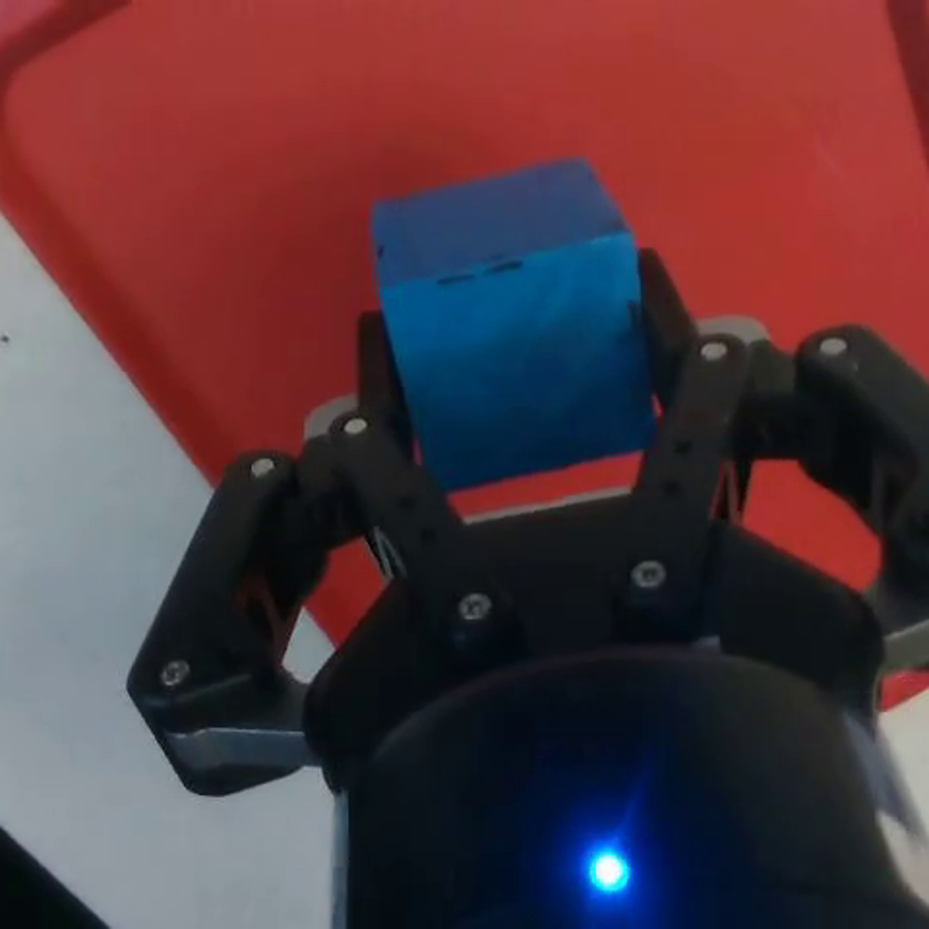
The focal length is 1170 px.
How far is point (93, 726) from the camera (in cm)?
52.2
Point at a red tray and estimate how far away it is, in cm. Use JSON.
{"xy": [186, 155], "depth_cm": 35.6}
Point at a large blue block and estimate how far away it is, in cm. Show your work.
Location: (492, 415)
Edge pixels: (396, 352), (640, 296)
Span in the image = sqrt((640 - 396)**2 + (352 - 296)**2) = 250 px
Actual span ~ 4.4 cm
Distance = focal length * actual span / span in the image = 1170 * 4.4 / 250 = 20.6 cm
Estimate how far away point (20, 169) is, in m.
0.357
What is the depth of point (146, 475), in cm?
43.4
